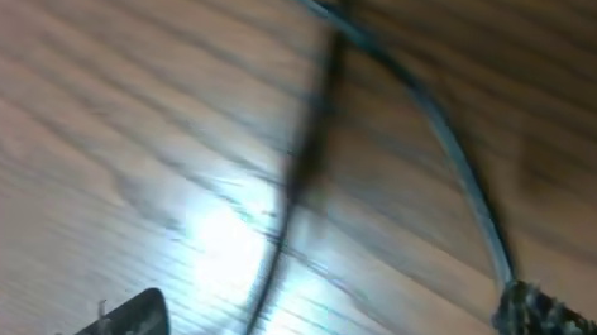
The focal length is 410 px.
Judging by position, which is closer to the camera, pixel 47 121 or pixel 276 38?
pixel 276 38

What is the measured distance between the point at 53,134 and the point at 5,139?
0.020 m

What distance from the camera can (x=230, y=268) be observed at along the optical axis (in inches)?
5.71

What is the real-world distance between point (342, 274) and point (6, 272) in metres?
0.134

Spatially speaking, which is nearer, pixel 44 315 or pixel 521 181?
pixel 521 181

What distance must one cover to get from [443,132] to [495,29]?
3.1 cm

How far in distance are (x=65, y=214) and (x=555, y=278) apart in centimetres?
17.0

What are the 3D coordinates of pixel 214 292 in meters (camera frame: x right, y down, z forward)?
(-0.030, 0.045, 0.149)

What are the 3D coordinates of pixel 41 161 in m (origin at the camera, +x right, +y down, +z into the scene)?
(-0.091, -0.002, 0.151)

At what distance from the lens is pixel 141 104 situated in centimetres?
13.8

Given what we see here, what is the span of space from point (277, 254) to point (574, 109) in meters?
0.100

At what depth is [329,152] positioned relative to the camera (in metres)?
0.128

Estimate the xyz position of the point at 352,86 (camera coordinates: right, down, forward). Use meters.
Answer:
(0.016, -0.024, 0.122)

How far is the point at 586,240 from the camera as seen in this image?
11.7 cm

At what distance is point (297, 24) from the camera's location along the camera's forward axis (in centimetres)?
12.1

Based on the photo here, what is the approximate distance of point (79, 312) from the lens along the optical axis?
16.5 cm

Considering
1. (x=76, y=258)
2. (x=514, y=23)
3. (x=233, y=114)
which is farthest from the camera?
(x=76, y=258)

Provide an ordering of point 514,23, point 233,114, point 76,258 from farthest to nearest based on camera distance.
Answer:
1. point 76,258
2. point 233,114
3. point 514,23

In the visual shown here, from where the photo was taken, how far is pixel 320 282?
139 mm

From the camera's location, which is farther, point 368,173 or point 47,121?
point 47,121

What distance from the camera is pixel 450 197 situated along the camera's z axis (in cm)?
12.3

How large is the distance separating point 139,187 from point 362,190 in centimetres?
7.7

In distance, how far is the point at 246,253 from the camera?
0.142 meters
